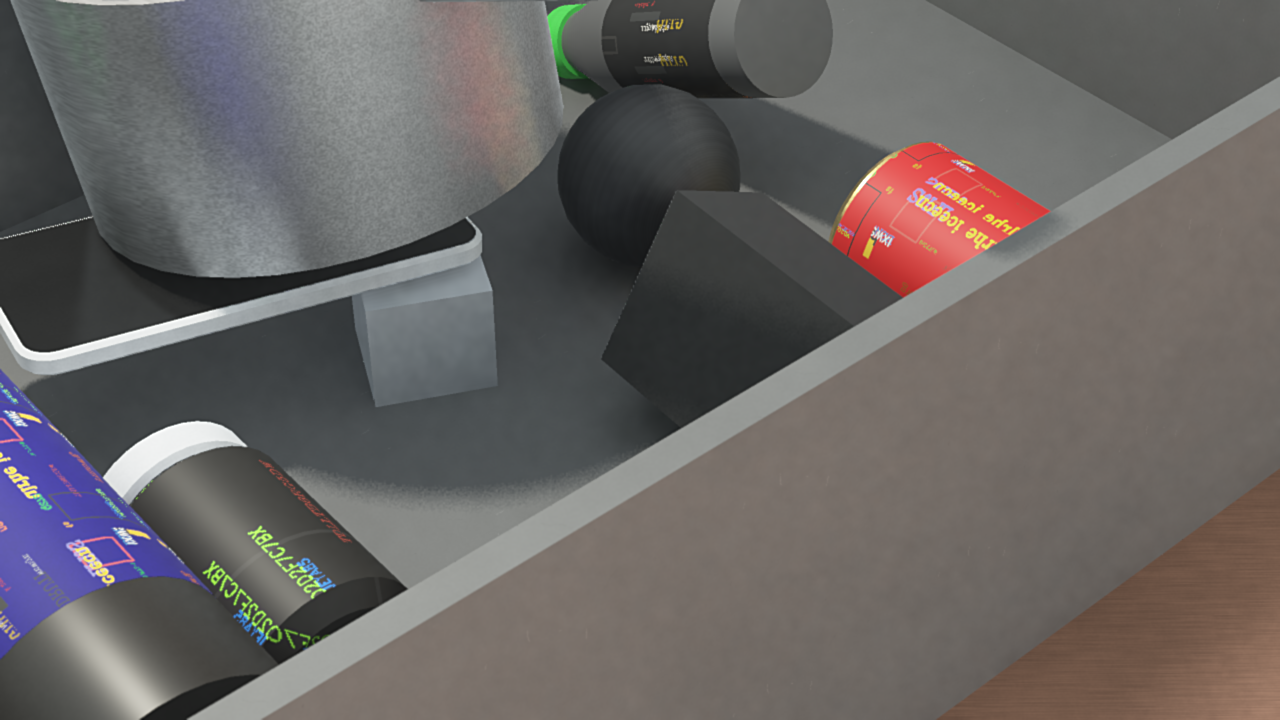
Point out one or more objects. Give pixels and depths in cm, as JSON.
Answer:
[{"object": "bottle", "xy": [695, 45], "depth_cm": 79.2}]

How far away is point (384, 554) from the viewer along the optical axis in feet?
2.289

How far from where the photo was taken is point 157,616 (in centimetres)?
51.1

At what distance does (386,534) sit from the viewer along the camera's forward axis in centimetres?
70.4

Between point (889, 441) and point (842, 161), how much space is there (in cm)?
32.8

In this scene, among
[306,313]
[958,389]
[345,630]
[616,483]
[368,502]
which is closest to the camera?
[345,630]

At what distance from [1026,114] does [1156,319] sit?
0.286 metres

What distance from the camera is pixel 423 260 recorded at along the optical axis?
28.60 inches

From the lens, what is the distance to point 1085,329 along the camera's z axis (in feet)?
1.919

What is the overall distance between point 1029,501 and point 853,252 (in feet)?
0.505

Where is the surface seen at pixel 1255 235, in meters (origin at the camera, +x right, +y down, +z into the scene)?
(0.176, -0.036, 0.625)

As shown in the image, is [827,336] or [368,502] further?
[368,502]

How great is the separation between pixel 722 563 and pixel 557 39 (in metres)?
0.402

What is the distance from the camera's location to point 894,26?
36.66 inches

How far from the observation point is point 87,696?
0.492 meters

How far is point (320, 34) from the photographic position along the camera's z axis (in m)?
0.643

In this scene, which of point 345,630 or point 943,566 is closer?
point 345,630

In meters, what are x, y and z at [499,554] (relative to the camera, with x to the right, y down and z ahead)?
(-0.030, 0.042, 0.468)
